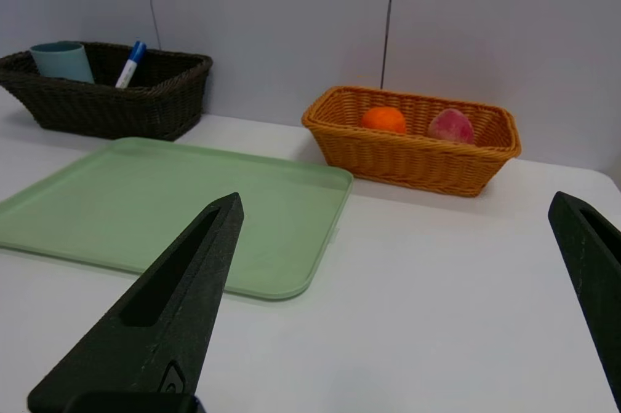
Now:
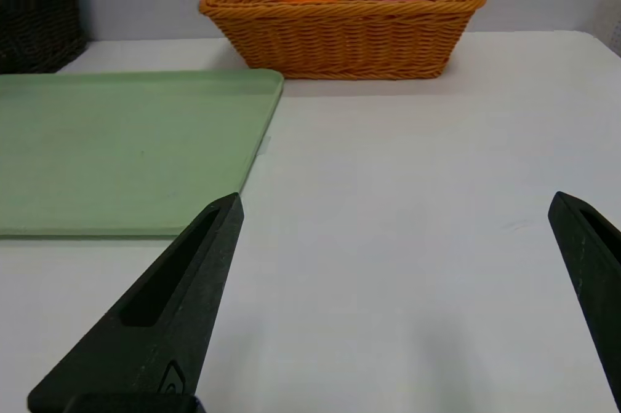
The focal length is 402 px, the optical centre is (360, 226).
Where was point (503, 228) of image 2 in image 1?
[506, 338]
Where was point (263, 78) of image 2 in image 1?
[337, 175]
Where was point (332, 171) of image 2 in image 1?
[384, 267]
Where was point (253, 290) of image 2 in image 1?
[321, 351]
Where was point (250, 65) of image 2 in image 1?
[328, 163]
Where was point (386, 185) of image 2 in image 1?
[423, 286]
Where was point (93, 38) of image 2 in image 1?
[205, 111]
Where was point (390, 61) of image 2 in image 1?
[439, 180]
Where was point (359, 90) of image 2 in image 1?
[411, 198]
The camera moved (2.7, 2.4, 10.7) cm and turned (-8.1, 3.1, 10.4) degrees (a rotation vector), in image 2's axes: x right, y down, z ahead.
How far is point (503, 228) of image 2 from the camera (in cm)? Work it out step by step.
Match in image 1: (506, 338)
Lens distortion: small
With the camera's turn undone = (506, 338) rotated by (8.1, -3.1, -10.4) degrees = (491, 253)
Disparity in y = 253 - 228 = 25 px
Pixels from centre = 253 - 226 = 27 px
Depth = (focal length · move down - pixels from centre · move ahead) / disparity = (402 · 2.4 - 27 · 10.7) / 25 = (964.8 - 288.9) / 25 = 675.9 / 25 = 27.0 cm
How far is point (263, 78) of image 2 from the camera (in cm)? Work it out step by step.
Match in image 1: (337, 175)
Lens distortion: small
With the camera's turn undone = (337, 175) rotated by (8.1, -3.1, -10.4) degrees = (300, 123)
Disparity in y = 123 - 78 = 45 px
Pixels from centre = 123 - 226 = -103 px
Depth = (focal length · move down - pixels from centre · move ahead) / disparity = (402 · 2.4 - (-103) · 10.7) / 45 = (964.8 - (-1102.1)) / 45 = 2066.9 / 45 = 45.9 cm
